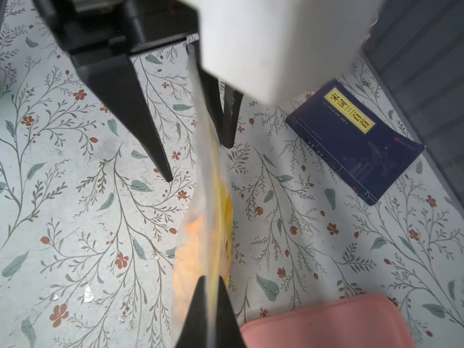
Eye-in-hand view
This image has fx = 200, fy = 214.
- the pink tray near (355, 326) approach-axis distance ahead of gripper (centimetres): 7.6
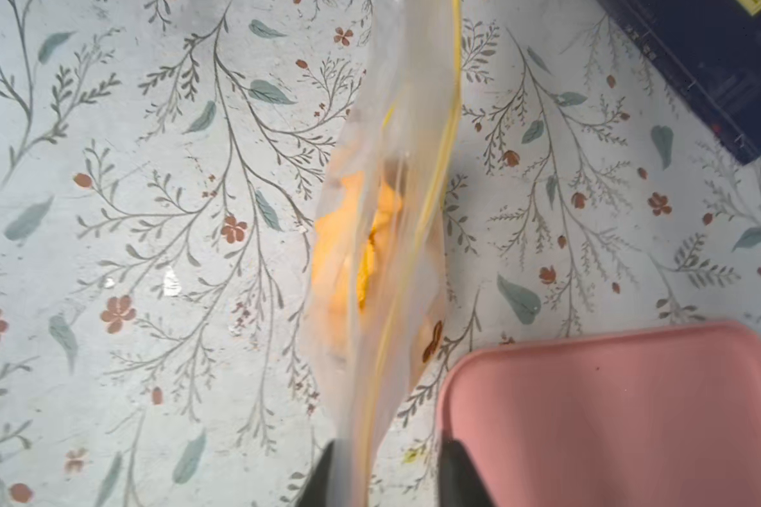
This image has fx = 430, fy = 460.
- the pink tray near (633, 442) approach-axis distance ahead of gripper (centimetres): 11.2
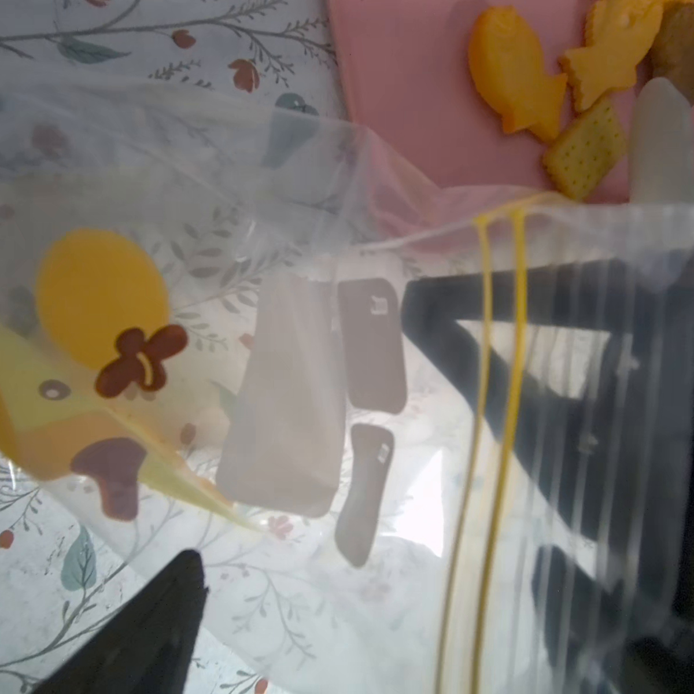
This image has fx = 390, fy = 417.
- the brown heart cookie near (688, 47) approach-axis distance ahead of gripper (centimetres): 18.2
